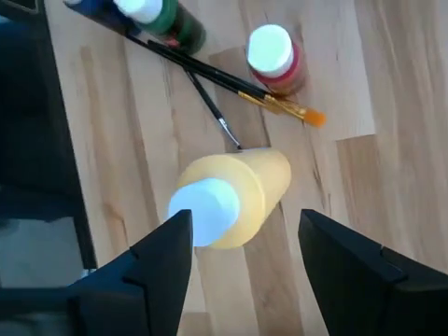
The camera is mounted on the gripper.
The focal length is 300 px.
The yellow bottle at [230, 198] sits 2.8 centimetres from the gripper's fingertips.
